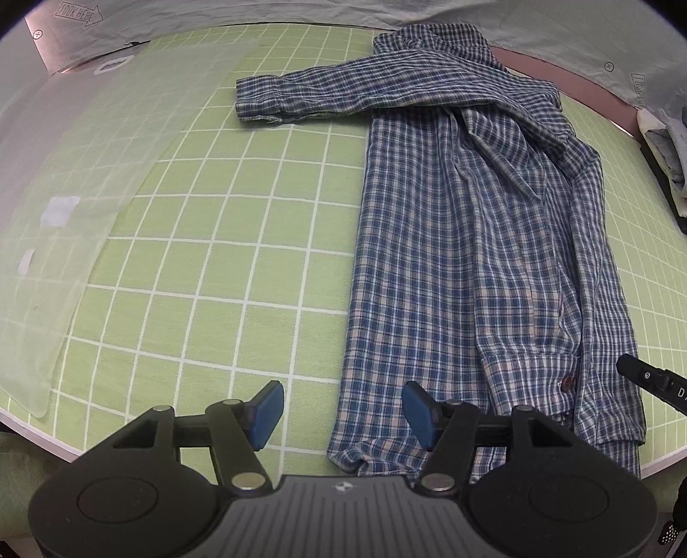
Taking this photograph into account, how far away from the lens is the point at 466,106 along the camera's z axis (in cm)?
25.1

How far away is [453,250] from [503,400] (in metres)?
0.12

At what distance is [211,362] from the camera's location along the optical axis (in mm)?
200

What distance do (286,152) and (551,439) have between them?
29.2 centimetres

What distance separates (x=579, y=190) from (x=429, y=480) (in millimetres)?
351

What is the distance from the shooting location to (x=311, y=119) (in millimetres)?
288

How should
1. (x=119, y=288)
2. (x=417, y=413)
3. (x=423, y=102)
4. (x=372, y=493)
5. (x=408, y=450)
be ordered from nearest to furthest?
(x=372, y=493)
(x=417, y=413)
(x=408, y=450)
(x=119, y=288)
(x=423, y=102)

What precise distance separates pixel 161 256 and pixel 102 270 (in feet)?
0.20

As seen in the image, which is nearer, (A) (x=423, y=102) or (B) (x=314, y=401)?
(B) (x=314, y=401)

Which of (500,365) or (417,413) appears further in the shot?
(500,365)

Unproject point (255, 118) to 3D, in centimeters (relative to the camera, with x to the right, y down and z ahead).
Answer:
(-8.8, -19.5, 26.8)

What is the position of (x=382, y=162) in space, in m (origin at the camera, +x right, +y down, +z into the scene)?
(0.033, -0.132, 0.254)

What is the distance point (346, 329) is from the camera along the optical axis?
0.22 m

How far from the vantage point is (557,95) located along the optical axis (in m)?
0.32

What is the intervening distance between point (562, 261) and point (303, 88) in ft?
1.06

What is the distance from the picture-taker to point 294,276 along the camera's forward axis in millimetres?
226

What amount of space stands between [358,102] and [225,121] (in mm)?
140

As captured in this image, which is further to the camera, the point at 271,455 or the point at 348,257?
the point at 348,257

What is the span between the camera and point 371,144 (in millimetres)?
267

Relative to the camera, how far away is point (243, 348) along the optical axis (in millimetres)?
206

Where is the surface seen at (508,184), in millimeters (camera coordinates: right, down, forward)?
(143, -114, 240)

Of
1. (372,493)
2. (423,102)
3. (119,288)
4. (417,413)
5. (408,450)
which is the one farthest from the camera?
(423,102)

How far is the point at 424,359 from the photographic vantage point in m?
0.20
